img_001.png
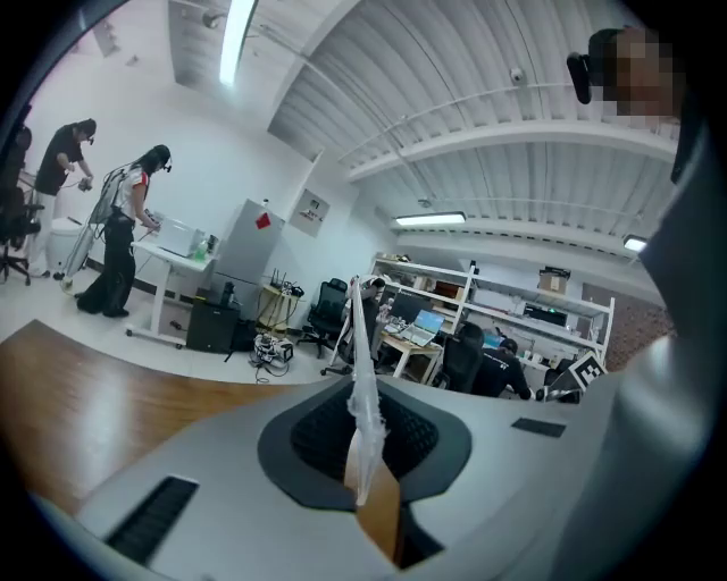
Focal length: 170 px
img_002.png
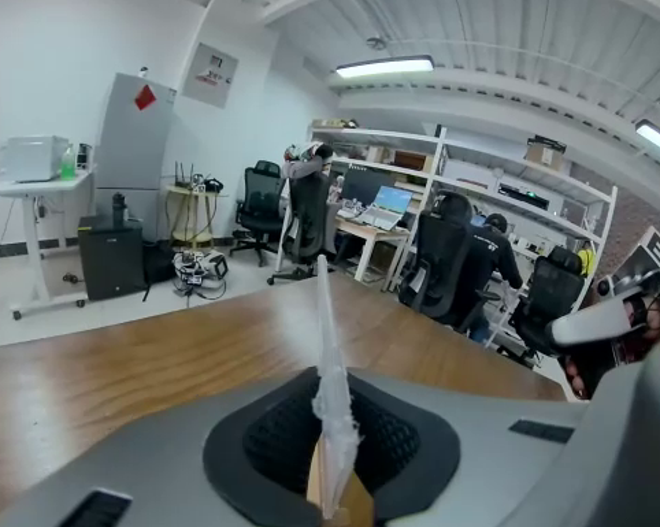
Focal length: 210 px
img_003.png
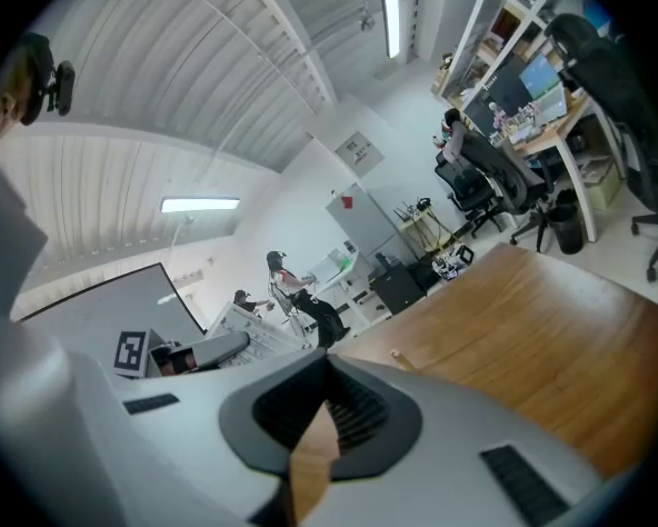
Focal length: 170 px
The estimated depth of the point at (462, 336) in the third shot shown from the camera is 0.8 ft.
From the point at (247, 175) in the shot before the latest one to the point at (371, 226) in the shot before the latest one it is 5.3 ft.
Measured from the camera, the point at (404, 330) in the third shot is 1.3 ft away.
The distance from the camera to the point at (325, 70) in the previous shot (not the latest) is 8.6 ft.
